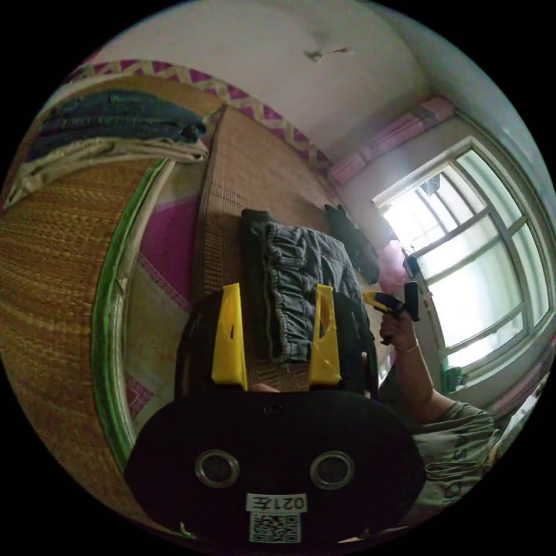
the surface at (216, 372) camera depth (centimeters) = 6.2
viewer distance to the surface at (310, 215) (centimeters) = 62.9
depth of the surface at (268, 361) (centimeters) = 21.8
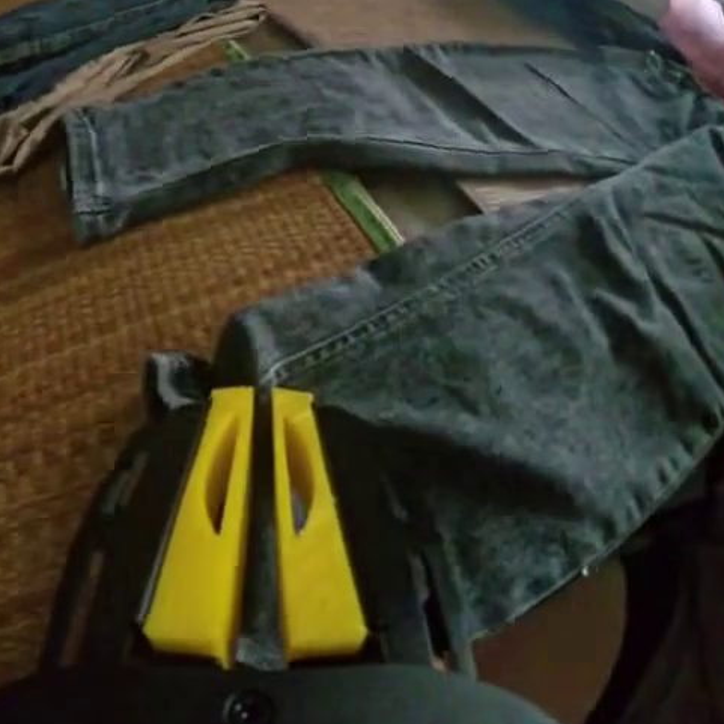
the surface at (343, 590) camera depth (centimeters) = 6.7
viewer distance to the surface at (264, 21) (centimeters) = 50.0
depth of the surface at (14, 166) (centimeters) = 25.0
